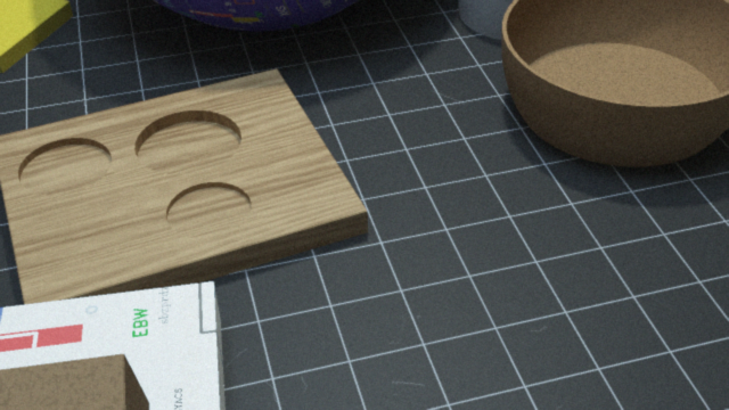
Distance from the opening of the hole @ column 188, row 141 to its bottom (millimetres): 7
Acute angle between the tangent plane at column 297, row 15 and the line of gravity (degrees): 44
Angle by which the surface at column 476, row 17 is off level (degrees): 86
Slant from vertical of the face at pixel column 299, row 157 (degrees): 90
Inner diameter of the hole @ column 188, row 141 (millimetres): 51
